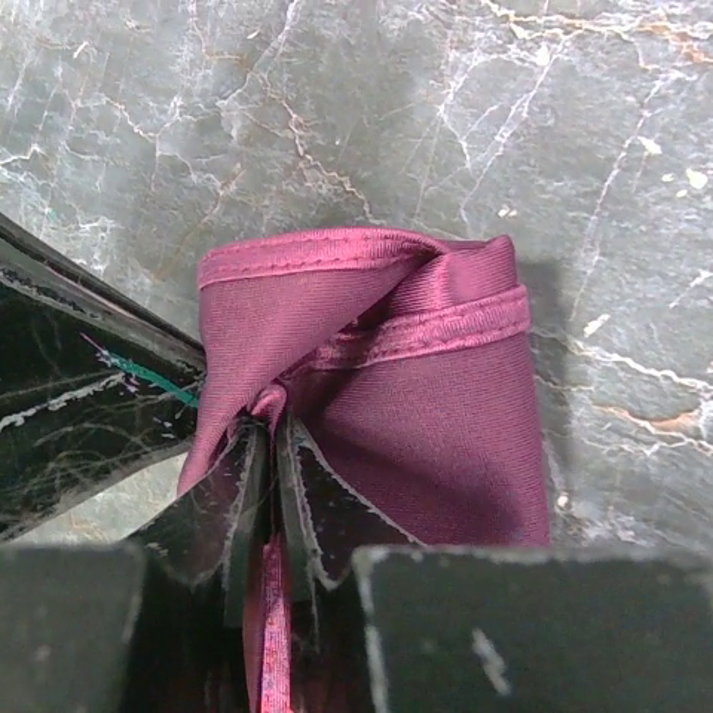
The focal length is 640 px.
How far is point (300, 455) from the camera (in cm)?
11.7
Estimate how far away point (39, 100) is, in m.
0.221
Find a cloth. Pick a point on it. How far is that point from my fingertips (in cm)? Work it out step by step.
Where the fingertips would meet: pixel (270, 431), depth ≈ 15.0 cm
Cloth: pixel (366, 323), depth ≈ 12.6 cm
Forward = object depth − fingertip depth = 12.6 − 15.0 = -2.4 cm
Right of the fingertips ≈ 1.9 cm
Down from the fingertips ≈ -2.4 cm
Total distance = √(forward² + right² + down²) = √((-2.4)² + 1.9² + (-2.4)²) = 3.9 cm
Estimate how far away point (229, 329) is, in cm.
13.0
